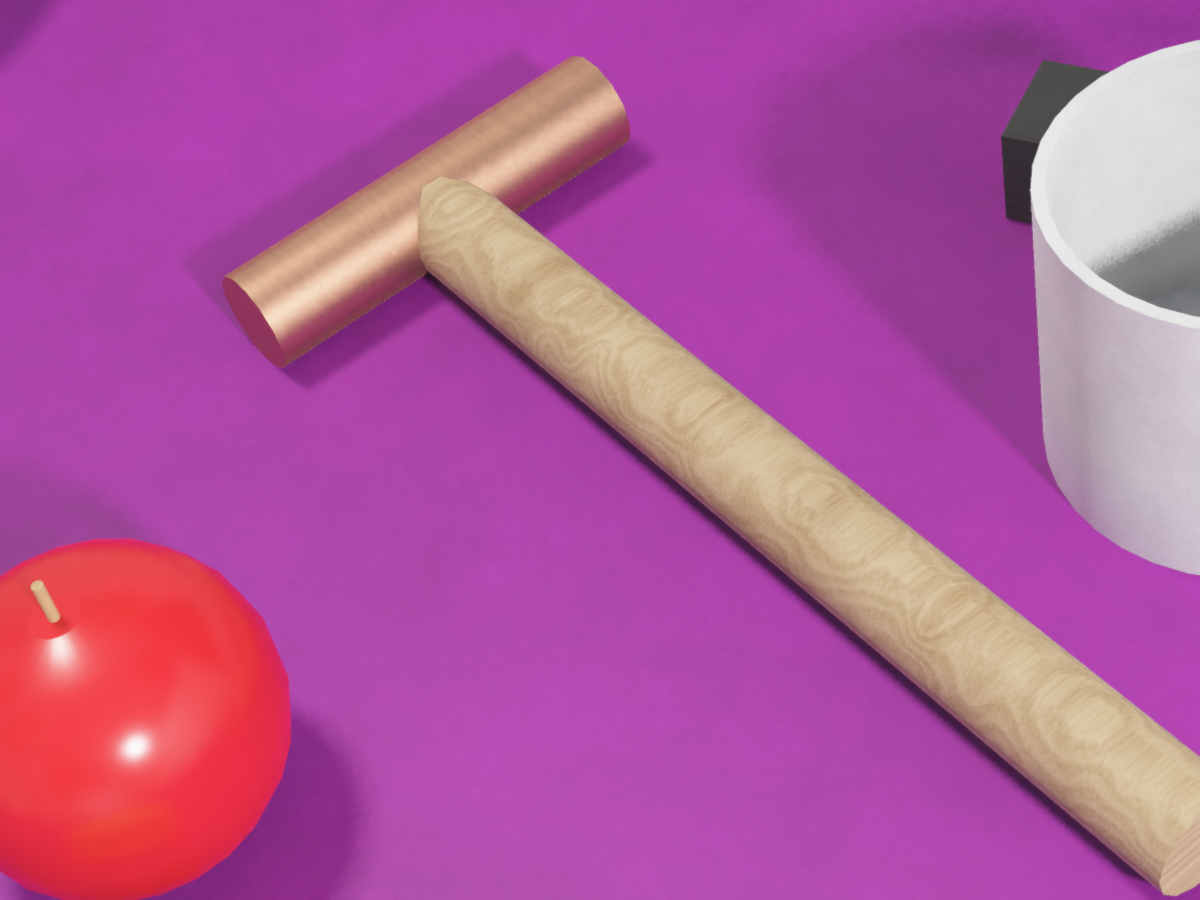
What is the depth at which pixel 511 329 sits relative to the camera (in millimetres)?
602

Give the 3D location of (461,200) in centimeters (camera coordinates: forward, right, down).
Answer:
(62.0, -3.4, -6.2)

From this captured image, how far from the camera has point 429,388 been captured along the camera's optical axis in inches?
24.20

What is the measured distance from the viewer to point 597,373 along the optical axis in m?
0.579

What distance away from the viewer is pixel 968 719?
1.664 feet

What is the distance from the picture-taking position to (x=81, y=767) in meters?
0.481

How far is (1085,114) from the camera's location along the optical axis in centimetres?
53.3

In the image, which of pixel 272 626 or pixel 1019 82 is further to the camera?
pixel 1019 82

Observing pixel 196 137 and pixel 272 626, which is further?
pixel 196 137

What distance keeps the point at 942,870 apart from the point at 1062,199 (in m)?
0.147

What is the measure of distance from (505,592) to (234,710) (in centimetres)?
9.1

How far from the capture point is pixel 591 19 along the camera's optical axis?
2.296 feet

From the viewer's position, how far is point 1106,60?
653mm

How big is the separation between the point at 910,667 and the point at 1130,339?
0.081m

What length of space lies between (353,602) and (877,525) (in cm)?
12.5

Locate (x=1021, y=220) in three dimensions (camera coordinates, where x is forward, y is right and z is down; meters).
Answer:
(0.617, 0.104, -0.057)

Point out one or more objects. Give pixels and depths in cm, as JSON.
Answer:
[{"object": "hammer", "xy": [722, 451], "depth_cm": 55.3}]
